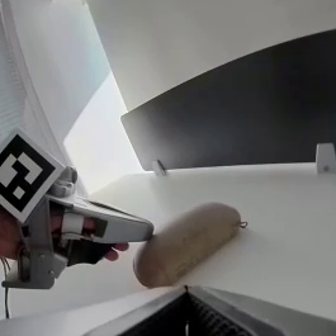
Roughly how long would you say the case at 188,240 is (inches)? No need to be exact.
around 6 inches
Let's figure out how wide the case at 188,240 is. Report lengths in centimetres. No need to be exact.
Looks like 7 centimetres.
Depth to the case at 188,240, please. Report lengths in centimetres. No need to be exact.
Its depth is about 24 centimetres.
